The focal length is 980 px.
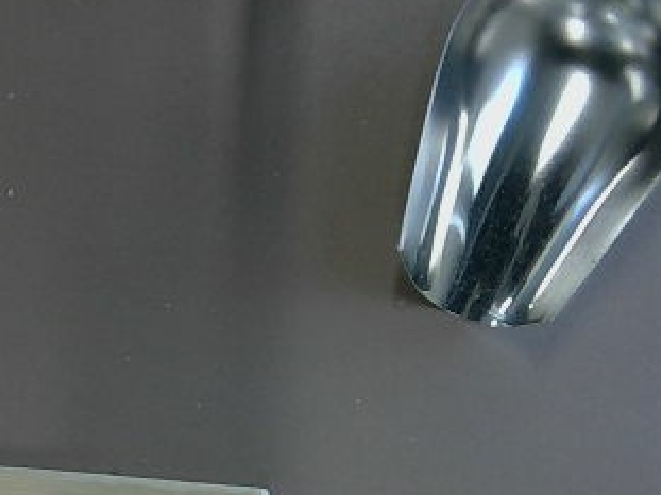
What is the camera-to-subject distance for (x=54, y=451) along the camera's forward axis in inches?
15.98

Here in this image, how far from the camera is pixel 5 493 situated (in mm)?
388

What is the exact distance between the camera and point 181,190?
0.420 m

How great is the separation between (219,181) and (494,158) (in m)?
0.114

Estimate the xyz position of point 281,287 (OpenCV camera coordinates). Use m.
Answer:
(-0.021, 0.017, 0.413)

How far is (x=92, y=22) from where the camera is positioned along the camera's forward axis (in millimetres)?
430

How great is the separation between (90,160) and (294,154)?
0.290ft

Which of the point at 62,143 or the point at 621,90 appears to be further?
the point at 62,143

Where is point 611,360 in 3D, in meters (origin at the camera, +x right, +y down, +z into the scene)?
(0.113, 0.046, 0.406)

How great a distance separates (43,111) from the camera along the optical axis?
426 millimetres

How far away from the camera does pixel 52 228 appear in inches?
16.50

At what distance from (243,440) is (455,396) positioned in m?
0.090

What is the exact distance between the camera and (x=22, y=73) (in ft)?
1.405

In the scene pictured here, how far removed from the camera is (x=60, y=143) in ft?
1.391

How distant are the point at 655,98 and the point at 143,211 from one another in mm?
208

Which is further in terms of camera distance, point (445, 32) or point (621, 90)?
point (445, 32)

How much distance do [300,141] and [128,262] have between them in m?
0.090

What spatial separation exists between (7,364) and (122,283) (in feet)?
0.200

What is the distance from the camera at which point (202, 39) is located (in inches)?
16.85

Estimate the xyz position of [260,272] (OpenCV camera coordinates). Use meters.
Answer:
(-0.030, 0.011, 0.414)

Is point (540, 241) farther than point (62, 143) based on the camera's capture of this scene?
No
